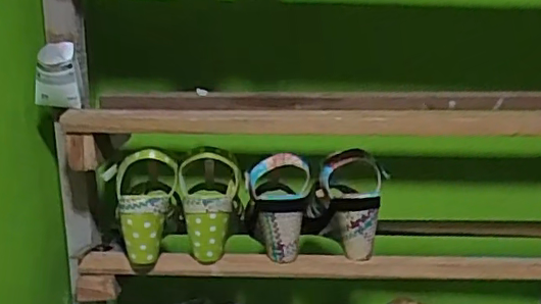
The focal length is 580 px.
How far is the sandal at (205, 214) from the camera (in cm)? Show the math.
Edges: (209, 151), (209, 264)
Real size ≈ 14.7 cm
Size in pixels = 264 - 151 = 113 px
Depth = focal length · real size / size in pixels = 580 · 14.7 / 113 = 75.5 cm
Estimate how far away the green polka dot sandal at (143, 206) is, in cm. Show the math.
Edges: (146, 148), (143, 268)
Real size ≈ 15.6 cm
Size in pixels = √((146 - 143)² + (268 - 148)²) = 120 px
Depth = focal length · real size / size in pixels = 580 · 15.6 / 120 = 75.4 cm
